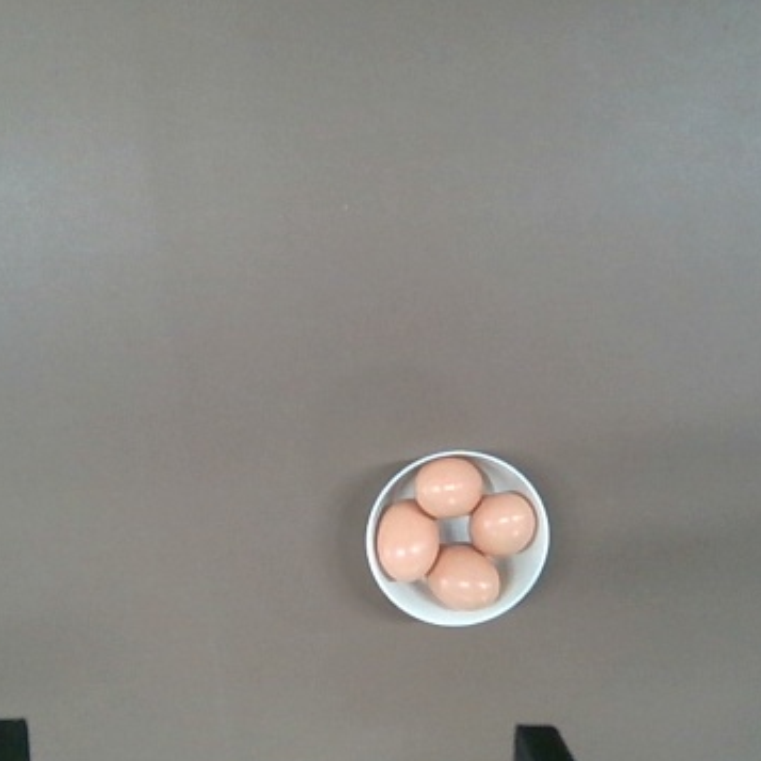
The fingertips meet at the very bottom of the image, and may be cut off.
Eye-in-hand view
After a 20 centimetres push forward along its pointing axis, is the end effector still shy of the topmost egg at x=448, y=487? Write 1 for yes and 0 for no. 1
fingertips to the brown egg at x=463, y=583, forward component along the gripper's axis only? about 35.7 centimetres
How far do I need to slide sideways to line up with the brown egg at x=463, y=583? 9.8 centimetres to the right
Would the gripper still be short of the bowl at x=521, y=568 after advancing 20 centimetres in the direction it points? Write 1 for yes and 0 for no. 1
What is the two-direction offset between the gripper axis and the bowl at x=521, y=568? 14.0 centimetres to the right / 6.8 centimetres down
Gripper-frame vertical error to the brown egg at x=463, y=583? 7.2 centimetres down
